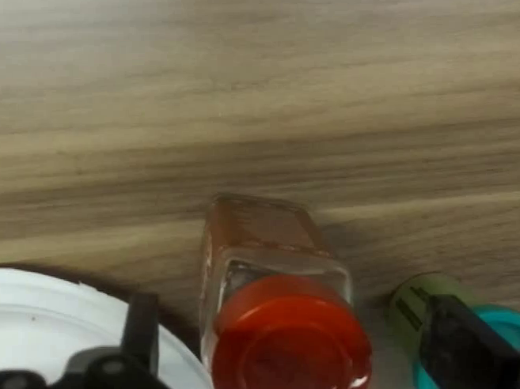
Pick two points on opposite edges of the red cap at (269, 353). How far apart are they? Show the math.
Real span ≈ 4.2 cm
Edge pixels: (215, 347), (370, 365)
Span in pixels = √((370 - 215)² + (365 - 347)²) = 156 px
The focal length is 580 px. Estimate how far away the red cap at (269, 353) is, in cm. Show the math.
Depth = focal length × real span / span in pixels = 580 × 4.2 / 156 = 15.6 cm
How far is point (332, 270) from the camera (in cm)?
17.4
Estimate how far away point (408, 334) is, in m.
0.234
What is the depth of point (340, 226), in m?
0.253
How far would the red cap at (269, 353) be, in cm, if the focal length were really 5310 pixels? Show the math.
Depth = focal length × real span / span in pixels = 5310 × 4.2 / 156 = 143.0 cm
